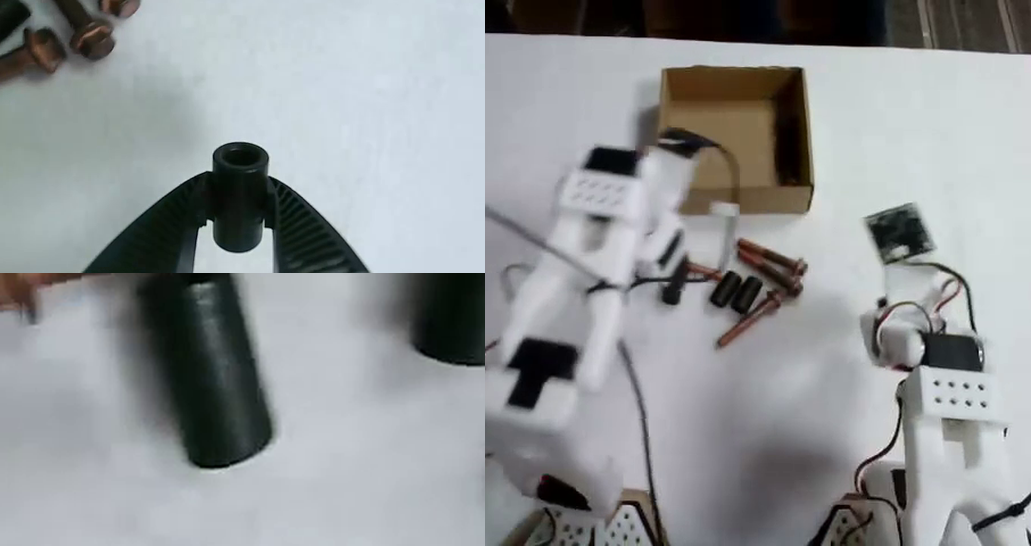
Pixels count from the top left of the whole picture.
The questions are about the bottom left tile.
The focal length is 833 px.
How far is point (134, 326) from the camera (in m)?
0.156
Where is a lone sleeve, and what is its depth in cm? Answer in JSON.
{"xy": [208, 363], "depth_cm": 14.3}
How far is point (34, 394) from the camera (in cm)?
16.2
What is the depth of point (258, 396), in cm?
14.9
